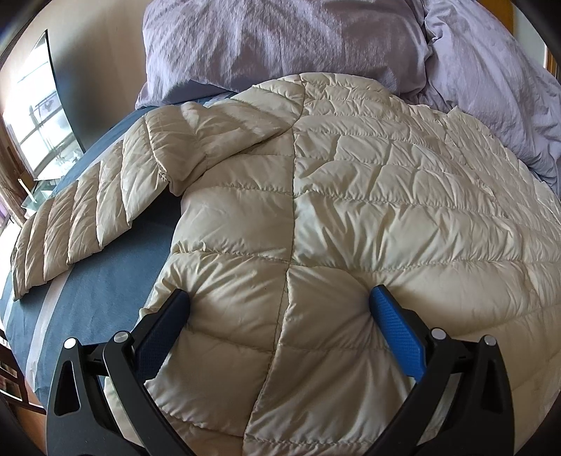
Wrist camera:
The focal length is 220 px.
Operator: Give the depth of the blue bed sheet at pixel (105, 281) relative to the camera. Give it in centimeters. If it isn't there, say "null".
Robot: About 11.7cm.
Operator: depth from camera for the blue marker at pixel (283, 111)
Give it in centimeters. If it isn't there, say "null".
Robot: null
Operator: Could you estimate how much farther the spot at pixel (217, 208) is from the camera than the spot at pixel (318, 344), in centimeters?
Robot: About 4.2cm.
